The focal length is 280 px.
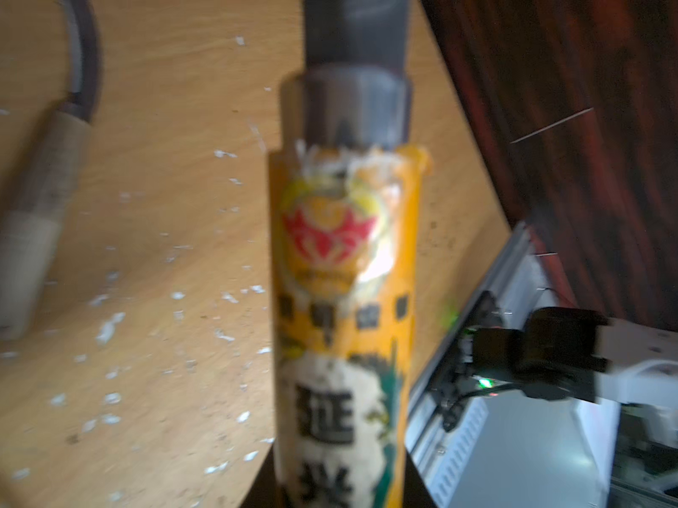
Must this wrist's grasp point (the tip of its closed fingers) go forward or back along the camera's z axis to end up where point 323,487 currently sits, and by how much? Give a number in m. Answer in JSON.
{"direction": "back", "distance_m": 0.041}

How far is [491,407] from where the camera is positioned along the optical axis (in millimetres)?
435

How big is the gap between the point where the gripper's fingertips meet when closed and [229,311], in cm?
16.3

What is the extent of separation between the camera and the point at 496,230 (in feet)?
1.738

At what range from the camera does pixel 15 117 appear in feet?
0.561

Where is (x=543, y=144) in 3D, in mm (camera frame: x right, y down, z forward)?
(351, -177, 501)

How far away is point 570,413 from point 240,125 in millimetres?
801

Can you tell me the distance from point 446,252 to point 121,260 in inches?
15.20

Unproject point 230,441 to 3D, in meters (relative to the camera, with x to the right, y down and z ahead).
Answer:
(-0.085, 0.137, 0.218)

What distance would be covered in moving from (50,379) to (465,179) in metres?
0.534

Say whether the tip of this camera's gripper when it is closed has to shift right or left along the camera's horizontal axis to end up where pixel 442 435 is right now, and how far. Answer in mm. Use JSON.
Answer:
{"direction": "right", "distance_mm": 131}

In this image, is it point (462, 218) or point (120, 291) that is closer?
point (120, 291)

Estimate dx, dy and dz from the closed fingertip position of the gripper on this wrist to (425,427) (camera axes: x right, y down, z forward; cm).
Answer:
(10.5, 14.4, 24.8)

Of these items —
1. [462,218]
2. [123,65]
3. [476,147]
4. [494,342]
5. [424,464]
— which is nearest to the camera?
[123,65]

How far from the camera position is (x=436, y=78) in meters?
0.472

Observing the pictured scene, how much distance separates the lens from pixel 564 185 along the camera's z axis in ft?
1.680

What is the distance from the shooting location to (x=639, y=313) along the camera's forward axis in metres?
0.542

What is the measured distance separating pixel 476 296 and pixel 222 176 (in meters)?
0.394

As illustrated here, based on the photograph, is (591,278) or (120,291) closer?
(120,291)

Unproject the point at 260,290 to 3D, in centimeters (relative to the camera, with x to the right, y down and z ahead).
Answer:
(-6.9, 3.0, 25.0)

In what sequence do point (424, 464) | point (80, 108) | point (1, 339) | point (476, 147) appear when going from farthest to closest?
point (476, 147) → point (424, 464) → point (80, 108) → point (1, 339)

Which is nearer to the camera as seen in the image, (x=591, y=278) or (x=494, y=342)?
(x=494, y=342)

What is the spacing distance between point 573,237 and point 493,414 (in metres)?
0.347

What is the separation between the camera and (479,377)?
38.0 cm

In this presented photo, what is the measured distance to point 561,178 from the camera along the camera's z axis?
1.672ft

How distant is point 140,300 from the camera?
19.7cm
